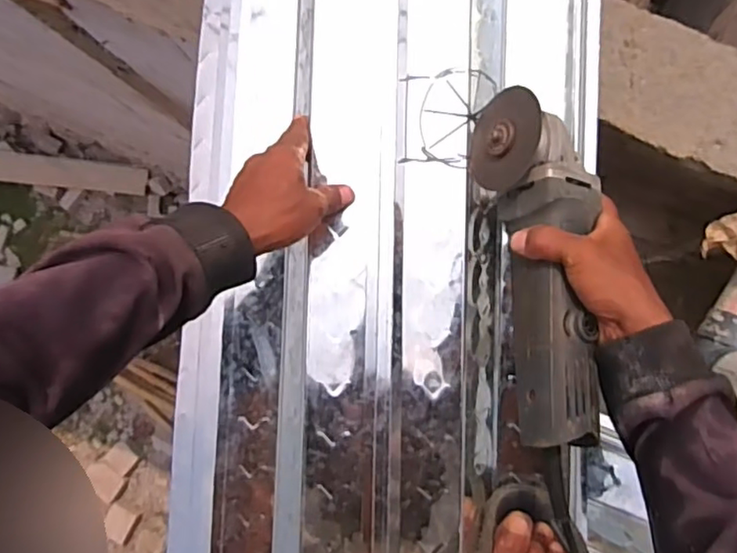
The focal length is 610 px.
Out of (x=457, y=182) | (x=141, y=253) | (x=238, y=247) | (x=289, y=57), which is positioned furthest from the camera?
(x=289, y=57)

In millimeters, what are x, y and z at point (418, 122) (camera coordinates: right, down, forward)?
(44, -134, 520)

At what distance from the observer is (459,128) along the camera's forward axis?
1.677 feet

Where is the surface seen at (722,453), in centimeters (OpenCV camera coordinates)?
(22.2, 11.1, 37.3)

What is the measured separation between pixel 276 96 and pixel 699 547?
1.658ft

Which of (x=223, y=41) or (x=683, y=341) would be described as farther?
(x=223, y=41)

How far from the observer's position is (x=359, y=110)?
0.536 metres

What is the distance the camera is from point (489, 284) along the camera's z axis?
0.569 meters

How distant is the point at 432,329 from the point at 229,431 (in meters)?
0.223

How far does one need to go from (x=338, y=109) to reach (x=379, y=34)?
0.074 meters

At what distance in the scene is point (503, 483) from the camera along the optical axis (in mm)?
557

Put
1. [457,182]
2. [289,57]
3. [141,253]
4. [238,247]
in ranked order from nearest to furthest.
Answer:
[141,253], [238,247], [457,182], [289,57]

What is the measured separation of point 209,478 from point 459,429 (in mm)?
248

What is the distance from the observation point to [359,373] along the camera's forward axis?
1.739ft

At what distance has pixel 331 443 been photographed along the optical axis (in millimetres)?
528

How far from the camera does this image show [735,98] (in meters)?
0.608

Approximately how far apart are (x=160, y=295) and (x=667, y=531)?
35.4 centimetres

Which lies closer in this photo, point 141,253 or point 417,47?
point 141,253

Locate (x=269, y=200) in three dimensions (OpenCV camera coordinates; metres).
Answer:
(-0.071, -0.056, 0.446)

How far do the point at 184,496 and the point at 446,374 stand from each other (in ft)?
0.914

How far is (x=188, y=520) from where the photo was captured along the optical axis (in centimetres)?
59.2

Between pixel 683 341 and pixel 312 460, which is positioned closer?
pixel 683 341

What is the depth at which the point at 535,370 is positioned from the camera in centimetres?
44.6
